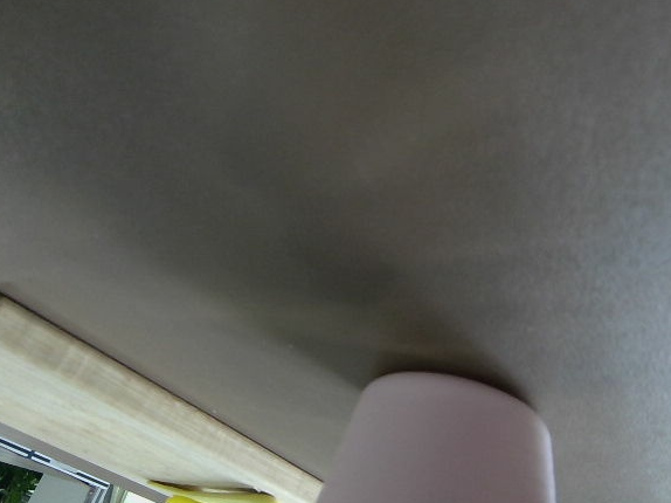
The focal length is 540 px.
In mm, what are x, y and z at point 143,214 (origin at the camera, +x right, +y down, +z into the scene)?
(-46, -9, 130)

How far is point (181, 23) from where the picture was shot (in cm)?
8.0

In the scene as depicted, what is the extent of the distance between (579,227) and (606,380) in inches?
2.31

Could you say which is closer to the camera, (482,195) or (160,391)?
(482,195)

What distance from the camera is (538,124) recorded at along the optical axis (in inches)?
3.03

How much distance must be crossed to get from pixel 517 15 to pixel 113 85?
0.068m

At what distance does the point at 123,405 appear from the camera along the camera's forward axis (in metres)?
0.239

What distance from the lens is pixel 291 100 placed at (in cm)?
8.6

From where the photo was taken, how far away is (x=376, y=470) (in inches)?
4.64

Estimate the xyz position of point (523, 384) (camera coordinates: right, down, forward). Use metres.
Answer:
(0.050, 0.036, 0.145)

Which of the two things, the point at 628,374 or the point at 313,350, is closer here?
the point at 628,374

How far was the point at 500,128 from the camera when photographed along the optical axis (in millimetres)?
79

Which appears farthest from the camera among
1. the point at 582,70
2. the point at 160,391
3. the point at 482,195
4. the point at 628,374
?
the point at 160,391

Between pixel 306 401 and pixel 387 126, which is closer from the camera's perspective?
pixel 387 126

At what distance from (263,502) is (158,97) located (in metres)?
0.283

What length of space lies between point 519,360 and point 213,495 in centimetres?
28.8

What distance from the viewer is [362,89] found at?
0.265 ft

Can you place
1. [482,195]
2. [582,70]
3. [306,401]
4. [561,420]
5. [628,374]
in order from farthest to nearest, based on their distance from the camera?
[306,401], [561,420], [628,374], [482,195], [582,70]

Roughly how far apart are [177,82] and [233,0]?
2.1cm

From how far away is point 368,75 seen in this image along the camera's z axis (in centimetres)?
7.8

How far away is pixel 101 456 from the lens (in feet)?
1.313

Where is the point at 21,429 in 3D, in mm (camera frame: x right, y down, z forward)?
(-231, 131, 402)

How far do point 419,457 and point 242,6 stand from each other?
0.095 m
